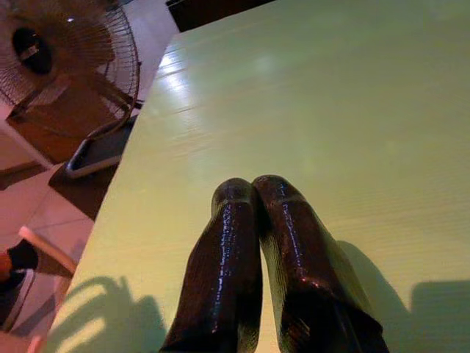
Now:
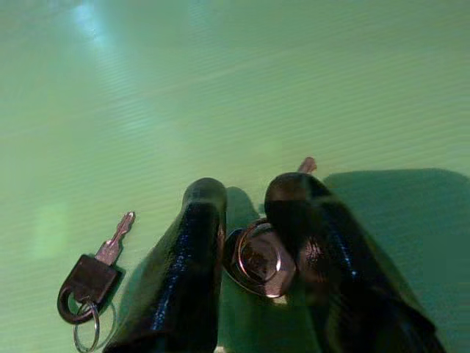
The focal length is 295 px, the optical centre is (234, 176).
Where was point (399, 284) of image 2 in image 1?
on the gripper
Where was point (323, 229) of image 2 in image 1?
on the gripper
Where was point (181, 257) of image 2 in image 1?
on the gripper
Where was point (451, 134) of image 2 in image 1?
out of view
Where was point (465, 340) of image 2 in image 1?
out of view
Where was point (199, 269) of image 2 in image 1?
on the gripper
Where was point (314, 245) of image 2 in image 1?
on the gripper
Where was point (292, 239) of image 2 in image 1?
on the gripper
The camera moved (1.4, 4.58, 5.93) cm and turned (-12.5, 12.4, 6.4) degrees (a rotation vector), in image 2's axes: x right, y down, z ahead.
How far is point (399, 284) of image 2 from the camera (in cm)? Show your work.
In image 1: it moves with the camera, so can't triangulate
Depth by eye ≈ 6.2 cm
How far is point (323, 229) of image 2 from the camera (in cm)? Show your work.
In image 1: it moves with the camera, so can't triangulate
Depth by eye ≈ 7.0 cm
